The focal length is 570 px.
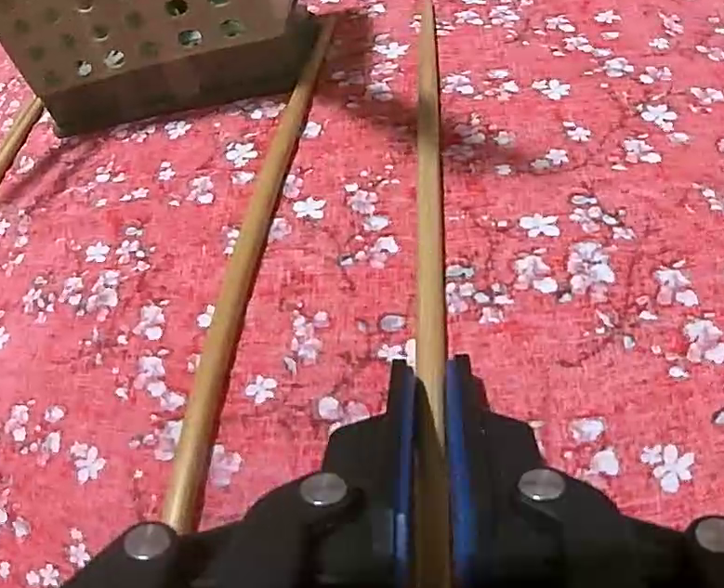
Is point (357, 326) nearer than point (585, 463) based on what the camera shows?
No

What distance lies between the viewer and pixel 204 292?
164mm

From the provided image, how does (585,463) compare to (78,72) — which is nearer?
(585,463)

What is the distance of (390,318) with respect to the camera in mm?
145

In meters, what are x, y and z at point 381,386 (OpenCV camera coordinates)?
(0.004, 0.022, 0.135)

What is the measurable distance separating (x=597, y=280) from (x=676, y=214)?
0.034m

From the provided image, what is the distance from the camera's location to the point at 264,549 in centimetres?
7.0

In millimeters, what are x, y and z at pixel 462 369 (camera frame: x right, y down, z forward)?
(20, 16, 115)

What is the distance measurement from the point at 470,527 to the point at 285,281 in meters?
0.098

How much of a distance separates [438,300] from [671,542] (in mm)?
85

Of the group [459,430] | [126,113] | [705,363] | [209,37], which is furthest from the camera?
[126,113]

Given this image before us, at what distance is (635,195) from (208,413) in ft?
0.431

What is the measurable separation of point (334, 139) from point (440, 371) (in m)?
0.096

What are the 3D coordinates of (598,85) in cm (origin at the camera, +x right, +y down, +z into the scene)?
(8.2, -7.3, 17.9)

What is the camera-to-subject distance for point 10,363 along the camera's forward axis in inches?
6.52

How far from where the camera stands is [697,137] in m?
0.156

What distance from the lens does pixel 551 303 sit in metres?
0.137

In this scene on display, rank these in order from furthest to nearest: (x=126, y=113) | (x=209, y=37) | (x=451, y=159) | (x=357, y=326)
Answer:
(x=126, y=113) → (x=209, y=37) → (x=451, y=159) → (x=357, y=326)

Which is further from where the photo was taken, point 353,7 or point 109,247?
point 353,7

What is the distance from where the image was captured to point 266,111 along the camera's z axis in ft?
0.678

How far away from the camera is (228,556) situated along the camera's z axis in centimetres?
6.9

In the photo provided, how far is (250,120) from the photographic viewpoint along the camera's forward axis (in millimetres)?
205

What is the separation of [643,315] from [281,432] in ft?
0.305
